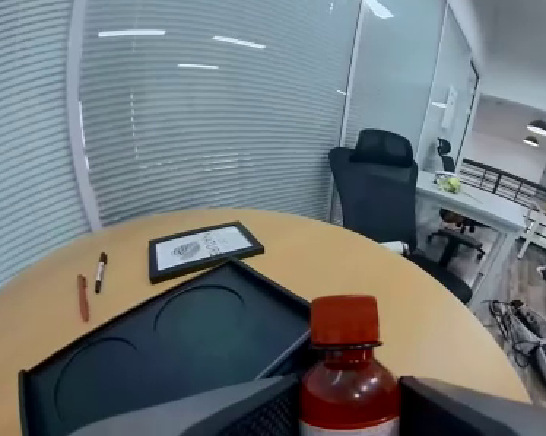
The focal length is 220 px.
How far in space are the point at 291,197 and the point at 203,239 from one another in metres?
0.683

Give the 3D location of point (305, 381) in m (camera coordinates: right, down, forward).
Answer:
(0.010, 0.066, 0.074)

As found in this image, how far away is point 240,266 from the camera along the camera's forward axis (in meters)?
0.251

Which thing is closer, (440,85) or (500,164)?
(440,85)

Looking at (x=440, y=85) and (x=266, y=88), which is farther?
(x=440, y=85)

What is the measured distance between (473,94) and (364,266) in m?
4.081

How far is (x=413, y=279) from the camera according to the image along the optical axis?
326 millimetres

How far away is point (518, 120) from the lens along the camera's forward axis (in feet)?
7.558

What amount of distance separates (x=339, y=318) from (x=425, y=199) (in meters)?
1.284

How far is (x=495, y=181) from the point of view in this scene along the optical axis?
2608mm

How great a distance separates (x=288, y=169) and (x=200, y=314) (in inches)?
35.54

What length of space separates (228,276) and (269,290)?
0.180 ft

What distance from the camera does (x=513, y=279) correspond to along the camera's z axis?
1266mm

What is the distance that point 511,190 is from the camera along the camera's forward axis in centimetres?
240.6

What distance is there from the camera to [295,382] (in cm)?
7.4

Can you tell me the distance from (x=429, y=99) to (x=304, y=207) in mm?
1608

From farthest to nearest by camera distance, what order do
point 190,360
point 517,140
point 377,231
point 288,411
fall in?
1. point 517,140
2. point 377,231
3. point 190,360
4. point 288,411

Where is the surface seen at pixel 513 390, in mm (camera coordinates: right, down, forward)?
(266, 190, 99)

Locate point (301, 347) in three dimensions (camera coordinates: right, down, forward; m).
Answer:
(0.018, 0.103, 0.157)

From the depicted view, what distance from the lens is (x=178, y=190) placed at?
0.790 meters

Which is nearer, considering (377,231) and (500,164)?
(377,231)

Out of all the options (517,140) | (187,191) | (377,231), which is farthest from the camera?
(517,140)

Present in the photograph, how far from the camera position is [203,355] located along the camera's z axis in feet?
0.500
